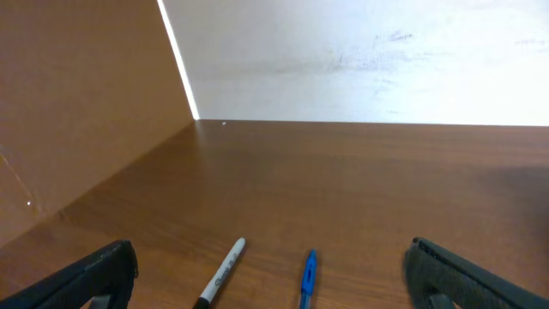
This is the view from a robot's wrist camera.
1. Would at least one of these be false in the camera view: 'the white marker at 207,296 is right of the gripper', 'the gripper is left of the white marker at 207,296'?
yes
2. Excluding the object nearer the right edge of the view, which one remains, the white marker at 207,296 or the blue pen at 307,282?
the white marker
